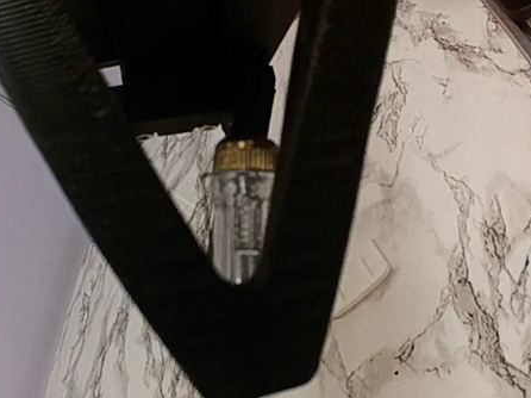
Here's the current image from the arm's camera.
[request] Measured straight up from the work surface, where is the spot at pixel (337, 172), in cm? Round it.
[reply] 17 centimetres
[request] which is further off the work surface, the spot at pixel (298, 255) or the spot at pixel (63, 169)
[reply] the spot at pixel (63, 169)
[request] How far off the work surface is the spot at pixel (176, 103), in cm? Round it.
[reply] 17 centimetres
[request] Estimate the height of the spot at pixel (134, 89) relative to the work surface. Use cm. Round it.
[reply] 18 centimetres
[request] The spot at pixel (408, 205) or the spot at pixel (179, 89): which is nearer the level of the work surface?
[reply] the spot at pixel (408, 205)
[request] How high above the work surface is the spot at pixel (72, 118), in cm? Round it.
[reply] 20 centimetres
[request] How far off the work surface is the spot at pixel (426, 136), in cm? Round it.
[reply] 0 centimetres
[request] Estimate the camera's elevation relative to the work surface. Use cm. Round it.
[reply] 20 centimetres
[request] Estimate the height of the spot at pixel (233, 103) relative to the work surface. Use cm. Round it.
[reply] 16 centimetres
